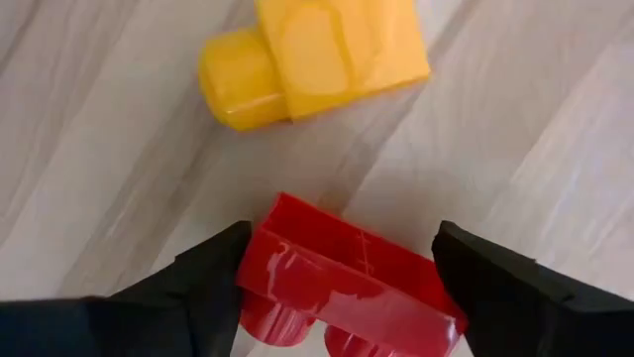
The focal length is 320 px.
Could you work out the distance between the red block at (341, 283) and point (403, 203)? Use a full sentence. The red block at (341, 283) and point (403, 203) are 1.7 inches apart.
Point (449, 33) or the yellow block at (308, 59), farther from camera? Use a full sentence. Of point (449, 33) and the yellow block at (308, 59), the camera is farther from point (449, 33).
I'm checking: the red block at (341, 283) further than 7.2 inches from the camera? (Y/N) N
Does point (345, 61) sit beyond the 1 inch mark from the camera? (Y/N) Y
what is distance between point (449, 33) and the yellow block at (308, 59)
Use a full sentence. Point (449, 33) and the yellow block at (308, 59) are 2.2 inches apart.
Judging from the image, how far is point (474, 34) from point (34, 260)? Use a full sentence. The vector from point (474, 34) to point (34, 260) has a length of 6.5 inches.
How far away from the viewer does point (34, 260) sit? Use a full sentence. The range from the camera to point (34, 260) is 4.2 inches.
